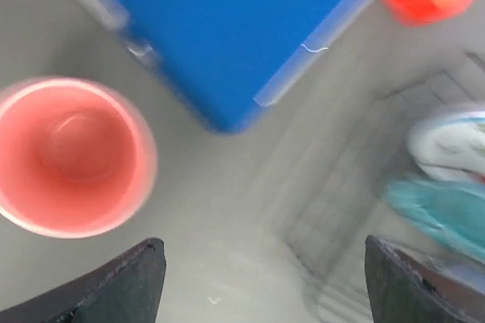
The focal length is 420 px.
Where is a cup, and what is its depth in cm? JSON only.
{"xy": [64, 155], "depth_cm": 34.0}
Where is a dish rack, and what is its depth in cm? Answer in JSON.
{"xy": [345, 210], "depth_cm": 43.7}
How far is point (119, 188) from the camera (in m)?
0.269
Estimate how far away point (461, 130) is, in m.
0.356
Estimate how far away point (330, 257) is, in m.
0.440
